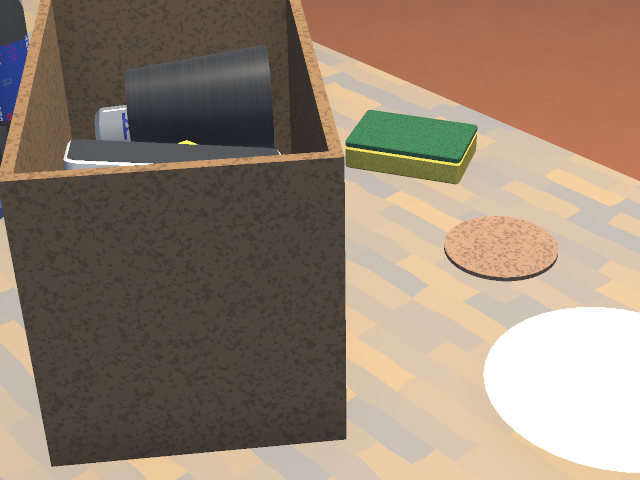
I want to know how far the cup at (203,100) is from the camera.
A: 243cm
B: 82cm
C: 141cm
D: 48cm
B
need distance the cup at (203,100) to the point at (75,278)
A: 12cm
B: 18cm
B
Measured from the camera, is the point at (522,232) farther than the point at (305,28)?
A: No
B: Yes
B
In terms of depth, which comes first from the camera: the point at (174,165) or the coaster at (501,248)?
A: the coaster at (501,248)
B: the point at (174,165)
B
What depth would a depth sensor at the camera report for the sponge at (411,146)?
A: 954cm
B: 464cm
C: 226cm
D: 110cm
D
